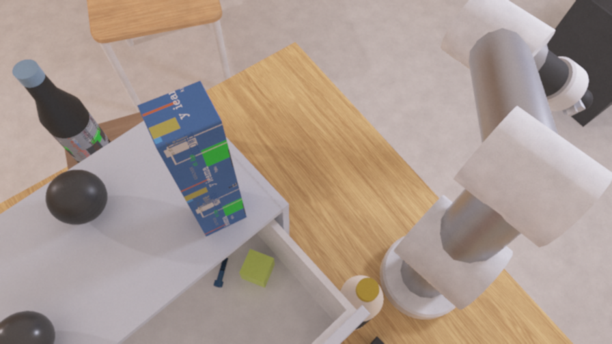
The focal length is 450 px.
Seen from the camera, the box @ (196, 154) lies at a depth of 32.9 cm.
The z-distance from the camera to the ball @ (76, 196) is 43.4 cm.
From the lens, the cube @ (257, 268) is about 58.6 cm away.
Looking through the camera, the bottle @ (61, 112) is about 59.9 cm away.
Measured point to point, the bottle @ (61, 112) and the box @ (196, 154) are 37.2 cm apart.
From the camera's viewpoint, the farther of the point at (70, 160) and the point at (102, 178) is the point at (70, 160).
